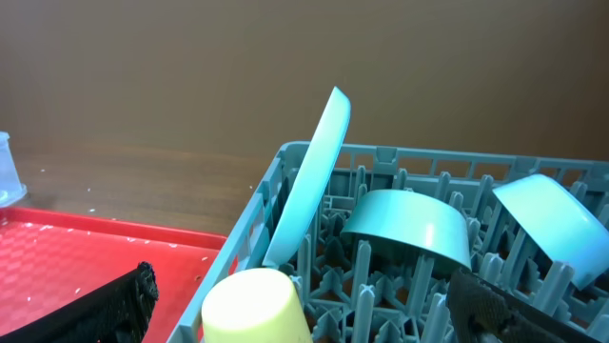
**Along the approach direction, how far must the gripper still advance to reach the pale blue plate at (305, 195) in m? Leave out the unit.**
0.114

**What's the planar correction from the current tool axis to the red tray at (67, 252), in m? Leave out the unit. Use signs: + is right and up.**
(-0.291, -0.177)

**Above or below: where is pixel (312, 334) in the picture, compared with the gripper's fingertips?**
below

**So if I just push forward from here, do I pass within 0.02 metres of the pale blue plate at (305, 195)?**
nope

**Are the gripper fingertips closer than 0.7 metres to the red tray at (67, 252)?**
yep

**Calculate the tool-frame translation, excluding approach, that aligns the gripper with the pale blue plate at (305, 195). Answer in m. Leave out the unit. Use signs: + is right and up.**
(0.002, -0.033)

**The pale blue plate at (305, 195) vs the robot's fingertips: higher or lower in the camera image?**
higher

